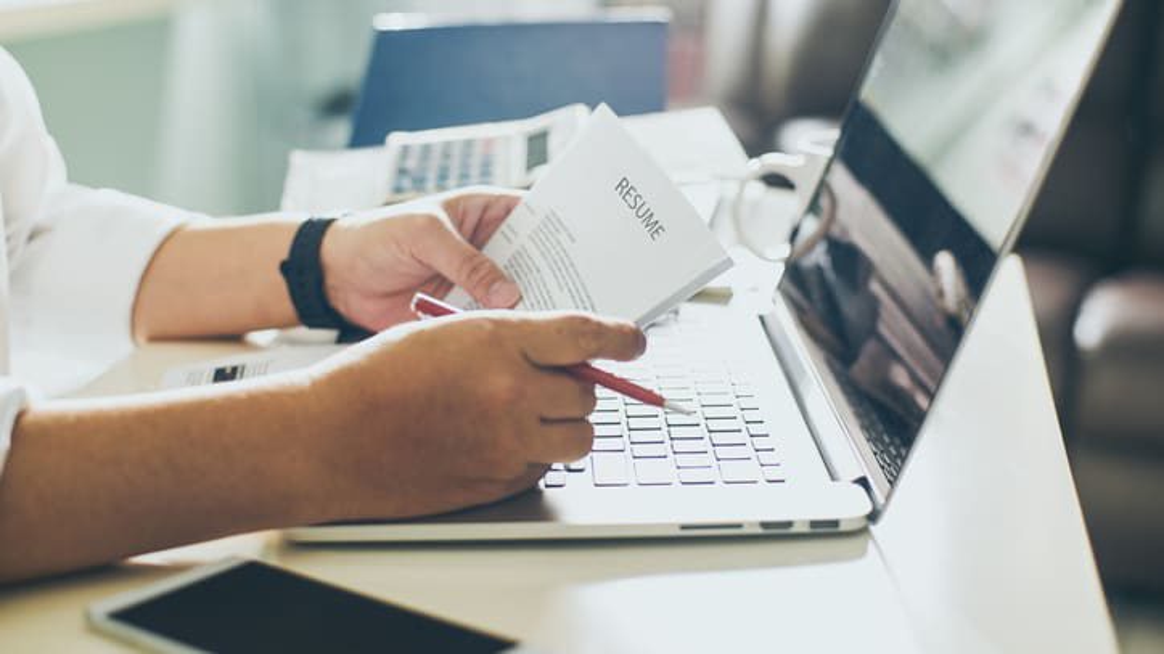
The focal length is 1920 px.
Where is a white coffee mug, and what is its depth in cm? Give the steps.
Pixel: (803, 188)
Endpoints: (758, 256), (819, 130)
Span in the image = √((819 - 758)² + (256 - 130)²) = 140 px
Real span ≈ 8.4 cm
Distance = focal length · real span / span in the image = 1920 · 8.4 / 140 = 115.2 cm
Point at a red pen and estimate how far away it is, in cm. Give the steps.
Pixel: (576, 370)
Endpoints: (412, 299), (692, 412)
Span in the image = √((692 - 412)² + (412 - 299)²) = 302 px
Real span ≈ 12.9 cm
Distance = focal length · real span / span in the image = 1920 · 12.9 / 302 = 82.0 cm
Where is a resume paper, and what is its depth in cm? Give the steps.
Pixel: (605, 233)
Endpoints: (495, 233), (714, 237)
Span in the image = √((714 - 495)² + (237 - 233)²) = 219 px
Real span ≈ 10.2 cm
Distance = focal length · real span / span in the image = 1920 · 10.2 / 219 = 89.4 cm
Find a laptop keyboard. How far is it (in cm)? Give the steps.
Pixel: (676, 434)
Endpoints: (547, 473), (759, 415)
Span in the image = √((759 - 547)² + (473 - 415)²) = 220 px
Real span ≈ 10.2 cm
Distance = focal length · real span / span in the image = 1920 · 10.2 / 220 = 89.0 cm
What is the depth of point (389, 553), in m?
0.809
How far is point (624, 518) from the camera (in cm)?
81.5
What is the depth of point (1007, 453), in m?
0.903
